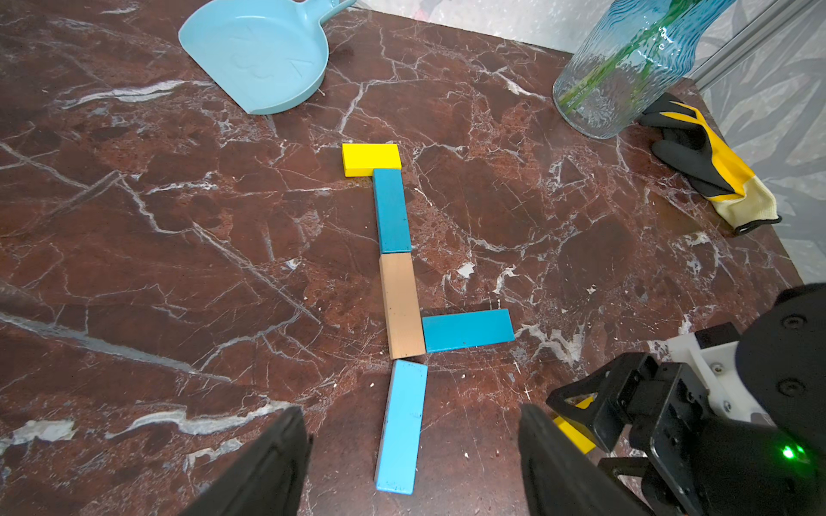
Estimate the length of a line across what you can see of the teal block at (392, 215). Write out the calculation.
Actual size ≈ 8.7 cm
Edge pixels: (388, 169), (396, 252)
Size in pixels = √((396 - 388)² + (252 - 169)²) = 83 px
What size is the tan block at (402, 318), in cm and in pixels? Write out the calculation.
Actual size ≈ 8.9 cm
Edge pixels: (394, 253), (408, 356)
Size in pixels = √((408 - 394)² + (356 - 253)²) = 104 px
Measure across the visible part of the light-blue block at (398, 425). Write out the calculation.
Actual size ≈ 2.9 cm
Edge pixels: (384, 424), (420, 429)
Size in pixels = √((420 - 384)² + (429 - 424)²) = 36 px
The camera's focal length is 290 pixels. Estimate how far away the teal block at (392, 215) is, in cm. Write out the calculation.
Distance = focal length · actual size / size in pixels = 290 · 8.7 / 83 = 30.4 cm
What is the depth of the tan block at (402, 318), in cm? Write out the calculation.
Distance = focal length · actual size / size in pixels = 290 · 8.9 / 104 = 24.8 cm
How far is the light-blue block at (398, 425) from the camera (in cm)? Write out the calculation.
Distance = focal length · actual size / size in pixels = 290 · 2.9 / 36 = 23.4 cm
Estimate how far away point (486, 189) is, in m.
0.354
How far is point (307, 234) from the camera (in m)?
0.280
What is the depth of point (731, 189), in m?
0.420
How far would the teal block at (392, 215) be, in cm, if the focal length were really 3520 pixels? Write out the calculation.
Distance = focal length · actual size / size in pixels = 3520 · 8.7 / 83 = 369.0 cm
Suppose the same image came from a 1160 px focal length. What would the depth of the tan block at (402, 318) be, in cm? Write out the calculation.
Distance = focal length · actual size / size in pixels = 1160 · 8.9 / 104 = 99.3 cm
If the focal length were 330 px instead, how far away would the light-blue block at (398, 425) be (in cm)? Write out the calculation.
Distance = focal length · actual size / size in pixels = 330 · 2.9 / 36 = 26.6 cm
